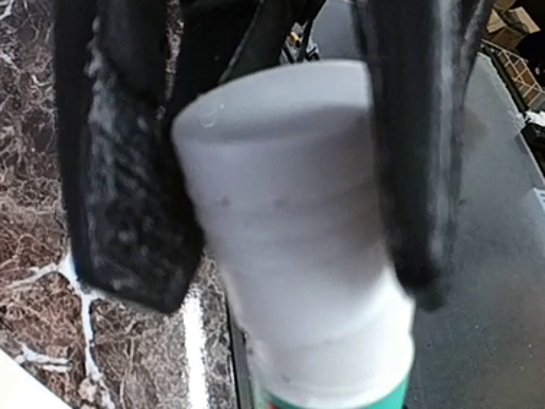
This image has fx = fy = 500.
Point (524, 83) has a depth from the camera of 255 cm.
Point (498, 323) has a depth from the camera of 45 cm.
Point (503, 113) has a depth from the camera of 72 cm.
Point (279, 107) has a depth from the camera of 5 cm.
